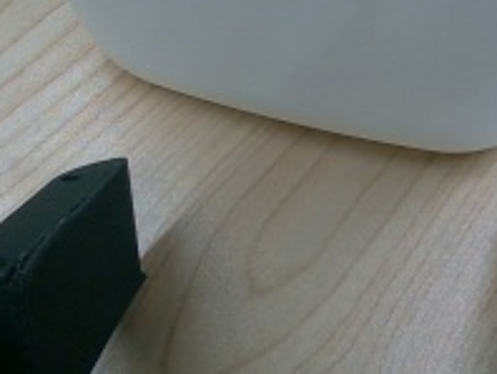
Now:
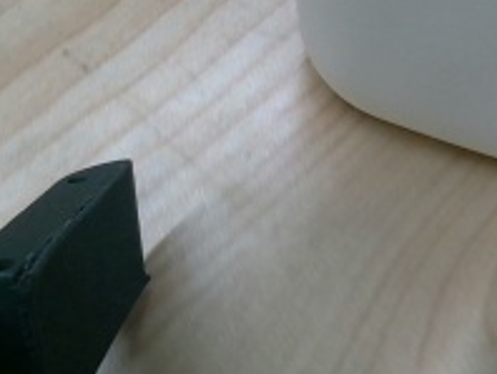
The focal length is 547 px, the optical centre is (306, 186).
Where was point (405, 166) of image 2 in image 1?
[188, 131]
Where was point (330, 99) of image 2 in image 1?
[119, 74]
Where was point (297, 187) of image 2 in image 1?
[80, 155]
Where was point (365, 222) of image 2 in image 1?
[142, 185]
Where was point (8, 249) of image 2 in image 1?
on the gripper
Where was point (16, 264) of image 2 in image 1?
on the gripper
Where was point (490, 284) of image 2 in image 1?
[255, 238]
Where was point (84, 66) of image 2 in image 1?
out of view
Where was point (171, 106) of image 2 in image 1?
out of view
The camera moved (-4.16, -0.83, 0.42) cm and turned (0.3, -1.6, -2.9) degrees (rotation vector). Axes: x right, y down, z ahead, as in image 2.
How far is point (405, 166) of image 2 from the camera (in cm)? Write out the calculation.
Match in image 1: (188, 131)
Lens distortion: small
With the camera's turn undone = (188, 131) rotated by (-0.3, 1.6, 2.9) degrees = (207, 129)
Shift in x = 207 - 405 = -198 px
Pixels from centre = 207 - 306 = -99 px
Depth = (focal length × move right - pixels from centre × move ahead) / shift = (547 × (-4.16) - (-99) × 0.42) / (-198) = (-2275.52 - (-41.58)) / (-198) = -2233.94 / (-198) = 11.3 cm
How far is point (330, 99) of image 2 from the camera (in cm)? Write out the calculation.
Match in image 1: (119, 74)
Lens distortion: small
With the camera's turn undone = (119, 74) rotated by (-0.3, 1.6, 2.9) degrees = (142, 69)
Shift in x = 142 - 330 = -188 px
Pixels from centre = 142 - 306 = -164 px
Depth = (focal length × move right - pixels from centre × move ahead) / shift = (547 × (-4.16) - (-164) × 0.42) / (-188) = (-2275.52 - (-68.88)) / (-188) = -2206.64 / (-188) = 11.7 cm
